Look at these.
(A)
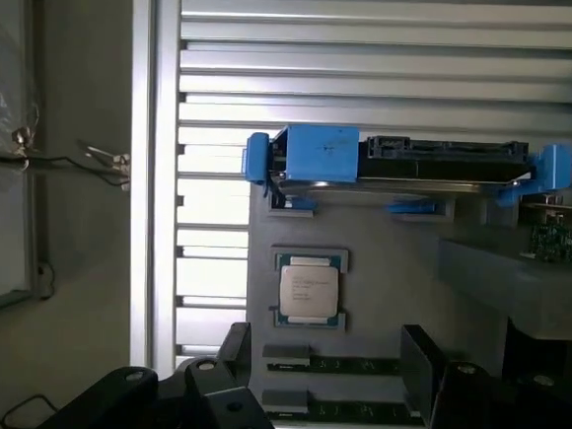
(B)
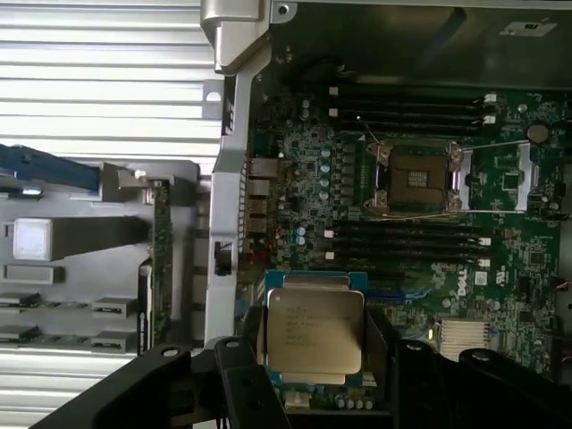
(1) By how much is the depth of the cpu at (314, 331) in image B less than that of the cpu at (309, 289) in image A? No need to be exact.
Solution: 145 mm
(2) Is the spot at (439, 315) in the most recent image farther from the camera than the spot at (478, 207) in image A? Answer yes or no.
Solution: Yes
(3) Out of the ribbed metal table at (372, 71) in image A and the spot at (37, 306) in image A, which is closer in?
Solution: The ribbed metal table at (372, 71) in image A
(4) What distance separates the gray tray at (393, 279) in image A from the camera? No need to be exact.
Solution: 292 mm
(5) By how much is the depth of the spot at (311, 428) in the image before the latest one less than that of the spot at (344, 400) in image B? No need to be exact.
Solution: 65 mm
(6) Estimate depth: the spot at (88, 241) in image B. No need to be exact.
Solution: 285 mm
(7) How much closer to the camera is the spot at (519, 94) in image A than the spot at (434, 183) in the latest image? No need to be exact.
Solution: 55 mm
